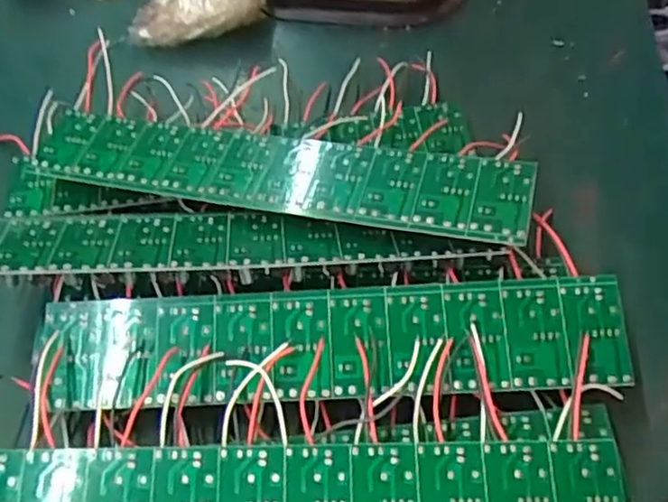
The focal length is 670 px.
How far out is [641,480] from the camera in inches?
8.95

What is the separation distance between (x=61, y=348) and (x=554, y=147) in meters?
0.222

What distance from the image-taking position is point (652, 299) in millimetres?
260

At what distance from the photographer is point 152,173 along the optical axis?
268mm

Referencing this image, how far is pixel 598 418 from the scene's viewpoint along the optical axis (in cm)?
22.3

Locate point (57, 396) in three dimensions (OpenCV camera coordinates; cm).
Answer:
(-9.5, 5.0, 22.9)

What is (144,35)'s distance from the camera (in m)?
0.347

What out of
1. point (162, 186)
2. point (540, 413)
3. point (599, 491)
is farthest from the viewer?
point (162, 186)

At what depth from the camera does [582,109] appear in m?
0.318

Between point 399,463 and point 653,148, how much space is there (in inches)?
7.66

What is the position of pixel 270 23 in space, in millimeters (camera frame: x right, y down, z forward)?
(-34, -121, 356)

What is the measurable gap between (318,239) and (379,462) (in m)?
0.084

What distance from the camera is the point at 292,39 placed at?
35.3cm

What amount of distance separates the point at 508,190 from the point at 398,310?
59mm

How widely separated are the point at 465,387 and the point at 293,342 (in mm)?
60

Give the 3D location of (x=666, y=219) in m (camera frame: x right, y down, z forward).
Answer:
(0.138, -0.013, 0.278)

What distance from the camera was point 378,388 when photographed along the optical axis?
22.5 cm

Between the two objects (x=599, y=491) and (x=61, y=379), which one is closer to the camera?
(x=599, y=491)

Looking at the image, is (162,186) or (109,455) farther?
(162,186)

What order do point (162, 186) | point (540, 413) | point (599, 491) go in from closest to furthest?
point (599, 491) < point (540, 413) < point (162, 186)

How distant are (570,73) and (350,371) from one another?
7.83 inches

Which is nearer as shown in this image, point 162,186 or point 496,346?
point 496,346

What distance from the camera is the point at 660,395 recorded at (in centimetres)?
24.1
